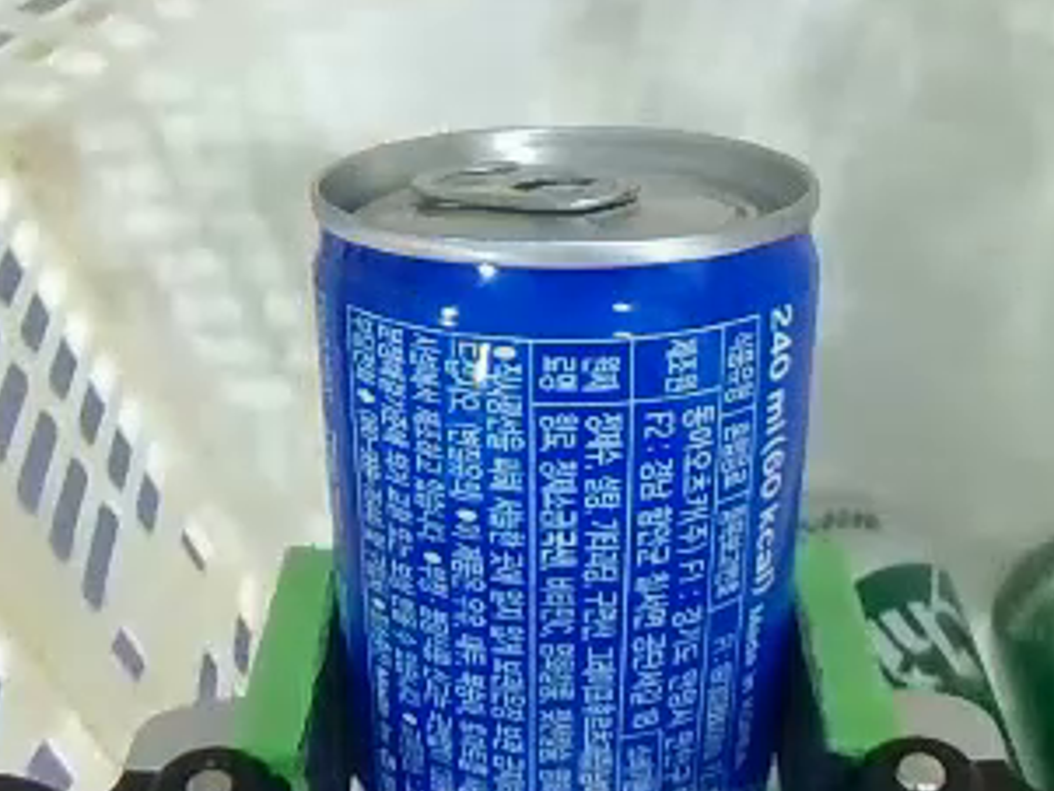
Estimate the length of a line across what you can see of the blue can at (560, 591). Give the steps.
True size ≈ 4.5 cm
Edge pixels: (338, 594), (793, 588)
Size in the image = √((793 - 338)² + (594 - 588)²) = 455 px
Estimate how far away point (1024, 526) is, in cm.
27.2
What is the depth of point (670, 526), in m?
0.109
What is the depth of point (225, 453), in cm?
28.9
